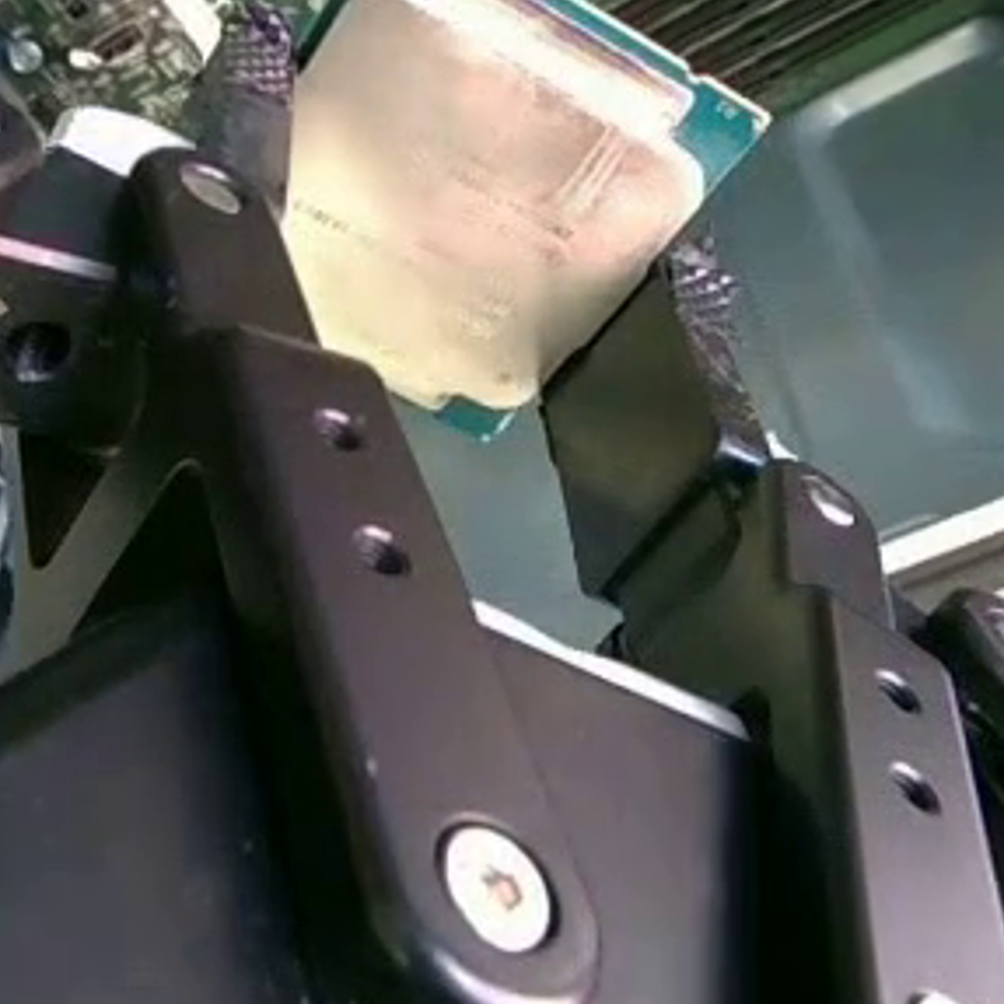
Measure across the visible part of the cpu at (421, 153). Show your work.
Physical size ≈ 4.2 cm
Edges: (295, 75), (631, 283)
Size in the image = √((631 − 295)² + (283 − 75)²) = 395 px
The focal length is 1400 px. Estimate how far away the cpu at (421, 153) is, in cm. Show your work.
Distance = focal length × physical size / size in the image = 1400 × 4.2 / 395 = 14.9 cm
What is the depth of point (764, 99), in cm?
33.7
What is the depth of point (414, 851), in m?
0.061
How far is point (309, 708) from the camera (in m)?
0.067
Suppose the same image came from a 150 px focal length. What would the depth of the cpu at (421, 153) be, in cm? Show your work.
Distance = focal length × physical size / size in the image = 150 × 4.2 / 395 = 1.6 cm
